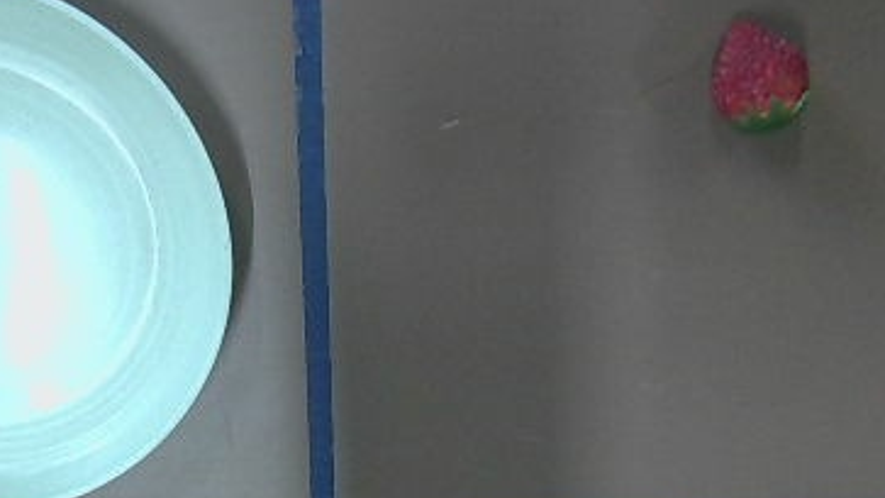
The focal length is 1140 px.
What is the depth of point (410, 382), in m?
0.448
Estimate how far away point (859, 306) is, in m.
0.437
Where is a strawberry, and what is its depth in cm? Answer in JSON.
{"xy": [759, 69], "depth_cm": 38.8}
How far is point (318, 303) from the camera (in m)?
0.439
